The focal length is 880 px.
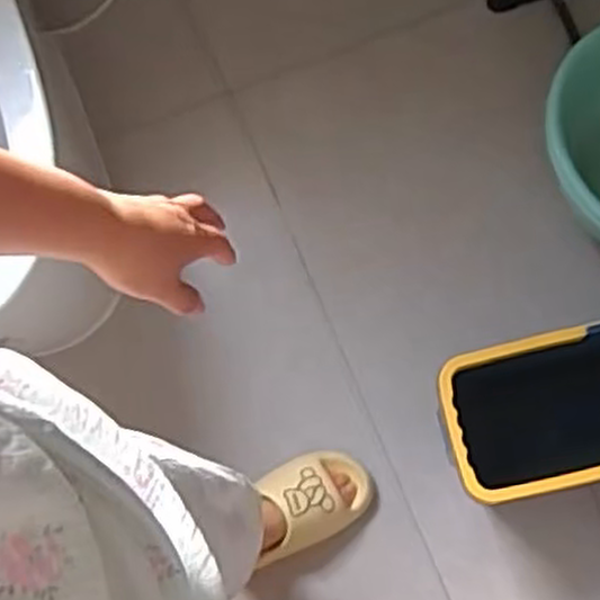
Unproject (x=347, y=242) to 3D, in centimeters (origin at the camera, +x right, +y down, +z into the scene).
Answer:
(8.2, -9.0, 146.9)

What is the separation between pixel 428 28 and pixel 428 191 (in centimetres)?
33.4

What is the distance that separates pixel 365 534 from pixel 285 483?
5.68 inches

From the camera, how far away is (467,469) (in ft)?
3.615

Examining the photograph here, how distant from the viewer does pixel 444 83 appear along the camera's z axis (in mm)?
1514

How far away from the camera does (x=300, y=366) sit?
4.561 ft

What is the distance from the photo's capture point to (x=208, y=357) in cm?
139.9

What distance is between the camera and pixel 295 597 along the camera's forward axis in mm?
1272

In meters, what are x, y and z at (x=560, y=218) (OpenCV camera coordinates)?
(0.425, -0.131, 1.416)

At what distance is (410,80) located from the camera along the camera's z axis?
152.1cm

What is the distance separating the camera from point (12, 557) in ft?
1.026

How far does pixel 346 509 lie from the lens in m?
1.269

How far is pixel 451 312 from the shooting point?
4.605 feet

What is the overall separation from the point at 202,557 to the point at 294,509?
2.397 feet

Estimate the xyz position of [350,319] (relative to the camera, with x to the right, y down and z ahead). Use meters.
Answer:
(0.084, 0.033, 1.417)
